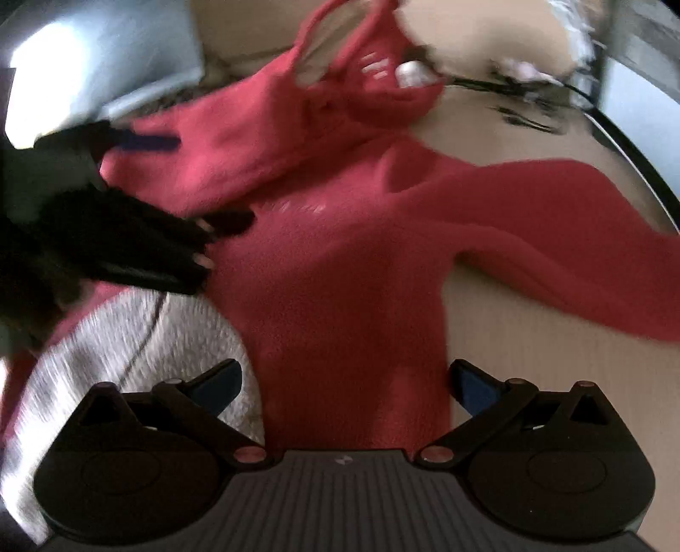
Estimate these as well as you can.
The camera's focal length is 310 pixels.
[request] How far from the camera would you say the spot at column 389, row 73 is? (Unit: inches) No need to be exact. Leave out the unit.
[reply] 10
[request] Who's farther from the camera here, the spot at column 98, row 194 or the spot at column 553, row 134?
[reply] spot at column 553, row 134
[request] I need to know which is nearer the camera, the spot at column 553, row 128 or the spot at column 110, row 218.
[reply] spot at column 110, row 218
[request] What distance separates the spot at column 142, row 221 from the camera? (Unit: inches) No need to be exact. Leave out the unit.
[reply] 4
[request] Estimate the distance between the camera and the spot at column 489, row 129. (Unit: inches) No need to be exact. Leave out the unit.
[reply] 12
